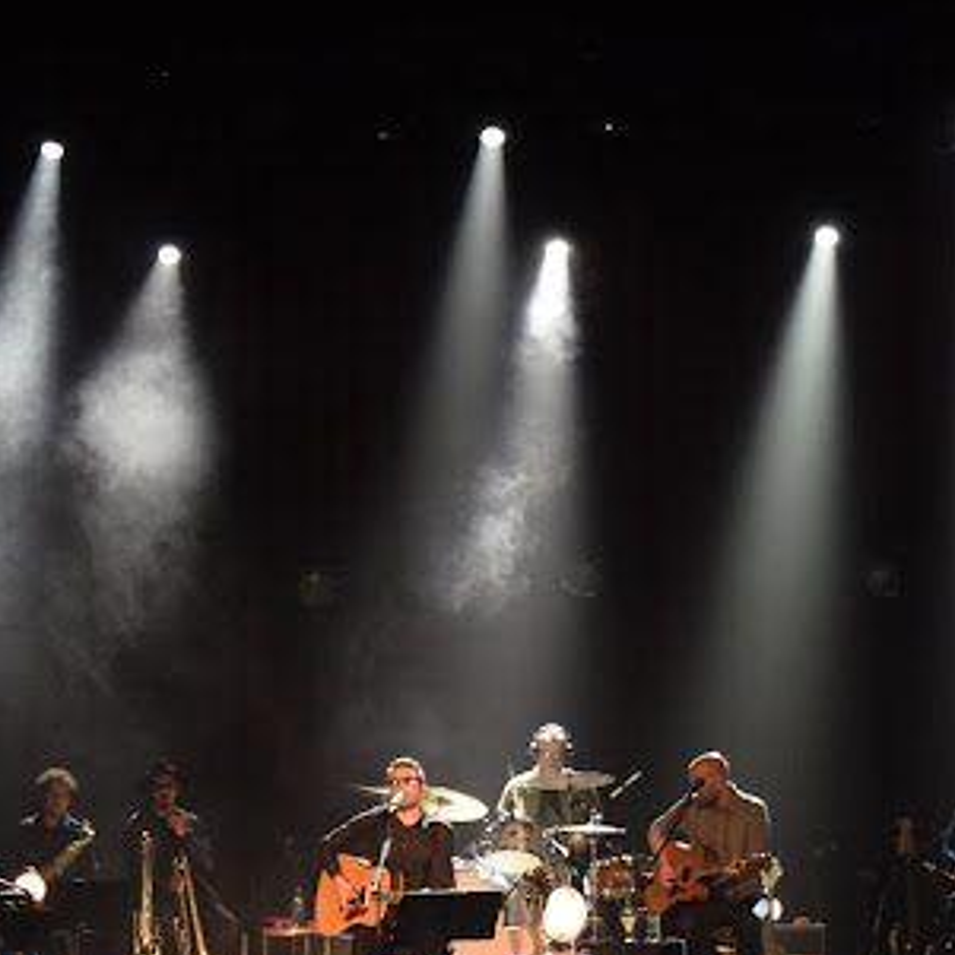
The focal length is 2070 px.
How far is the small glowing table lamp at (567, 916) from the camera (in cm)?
1103.9
